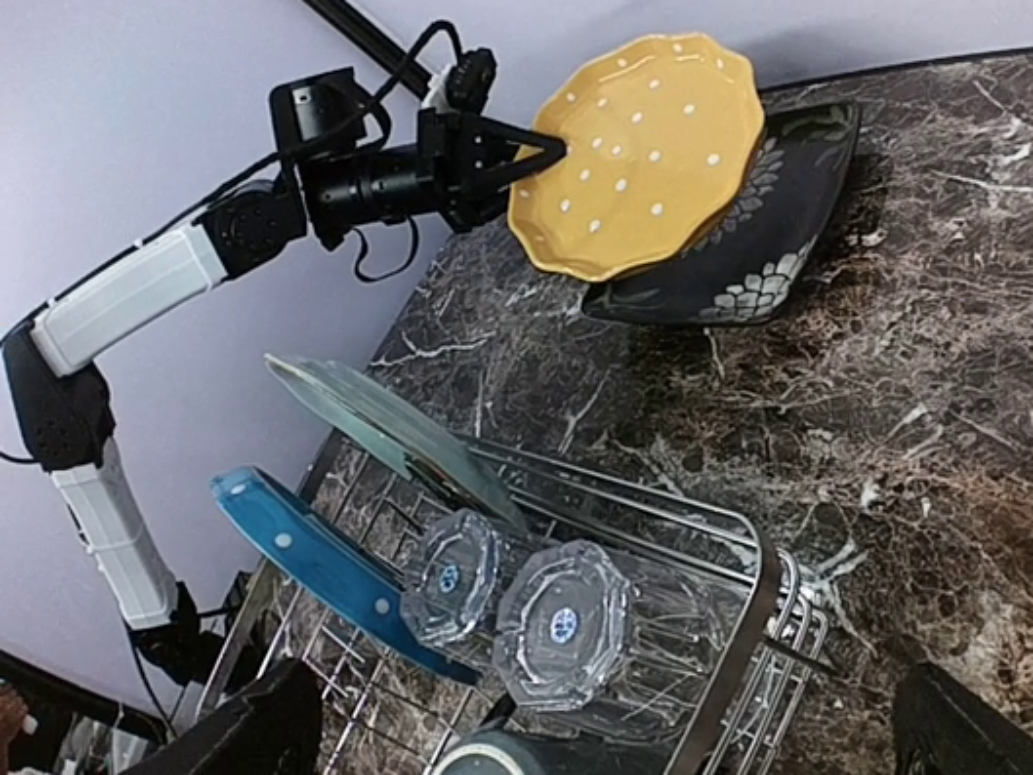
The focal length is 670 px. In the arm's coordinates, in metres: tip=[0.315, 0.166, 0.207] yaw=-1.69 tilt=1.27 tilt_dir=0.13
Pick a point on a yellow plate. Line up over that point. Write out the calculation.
Yellow plate: at (657, 120)
Going straight down, the gripper lands at: (933, 769)
Error right in the picture ≈ -0.038 m
Error up in the picture ≈ 0.396 m
Picture right, in the arm's axes = (cos(yaw), sin(yaw)) = (cos(-1.69), sin(-1.69)) = (-0.119, -0.993)
Picture up, in the arm's axes = (-sin(yaw), cos(yaw)) = (0.993, -0.119)
Move = error right × picture right + error up × picture up = -0.038 × (-0.119, -0.993) + 0.396 × (0.993, -0.119) = (0.398, -0.009) m
Goal = tip + move = (0.315, 0.166) + (0.398, -0.009) = (0.713, 0.157) m
Length of the move = √(0.398² + (-0.009)²) = 0.398 m
Lined up before moving (within 0.02 m)? 0.398 ≥ 0.02, so no
